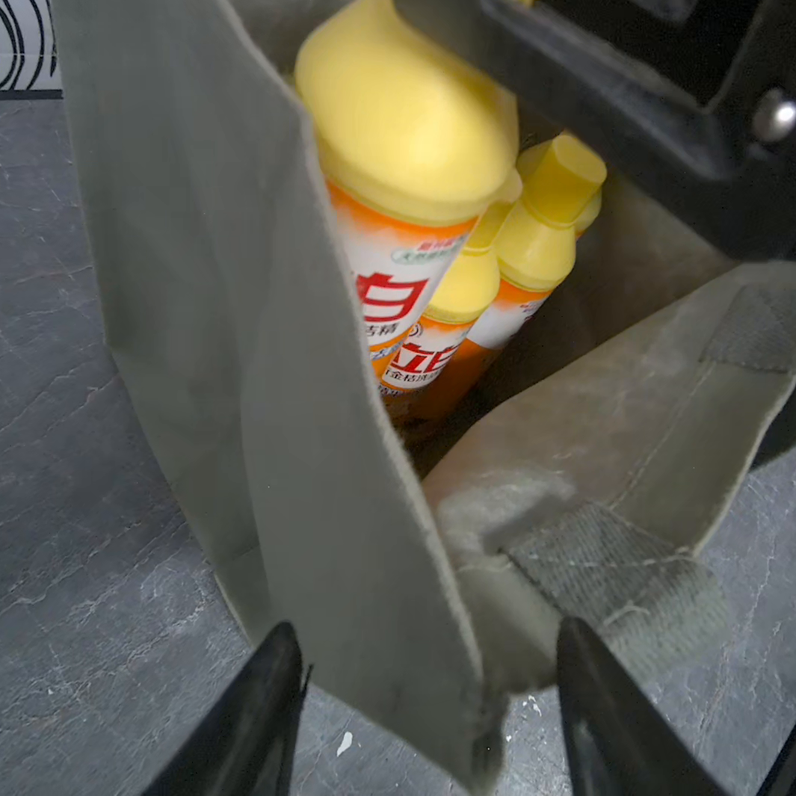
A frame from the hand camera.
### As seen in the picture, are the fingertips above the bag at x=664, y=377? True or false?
False

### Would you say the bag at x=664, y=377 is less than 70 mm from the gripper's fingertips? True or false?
False

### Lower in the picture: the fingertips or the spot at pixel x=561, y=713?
The spot at pixel x=561, y=713

